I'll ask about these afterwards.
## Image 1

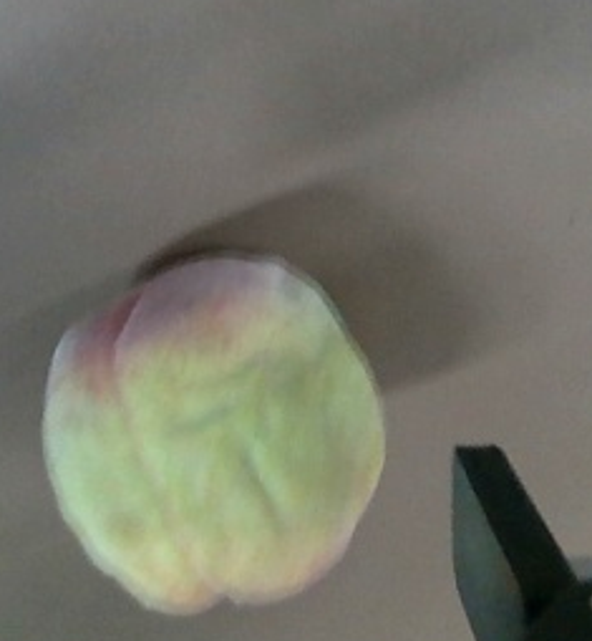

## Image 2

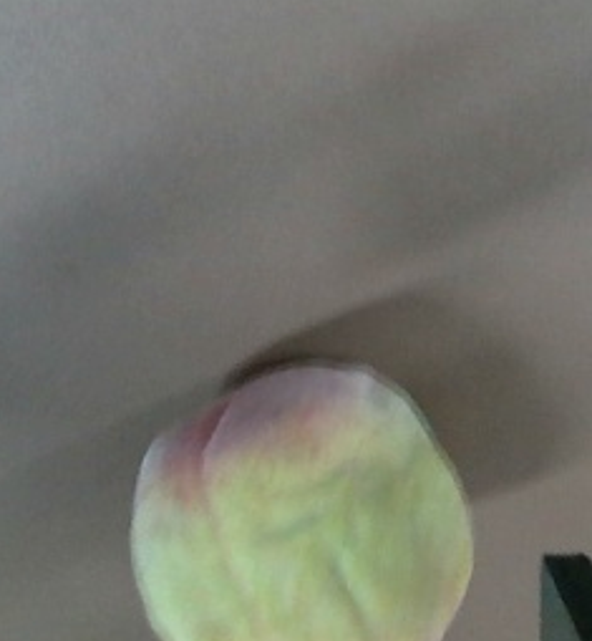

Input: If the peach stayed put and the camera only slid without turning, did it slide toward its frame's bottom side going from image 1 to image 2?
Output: no
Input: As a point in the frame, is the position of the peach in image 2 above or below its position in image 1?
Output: below
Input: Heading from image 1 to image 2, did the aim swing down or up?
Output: up
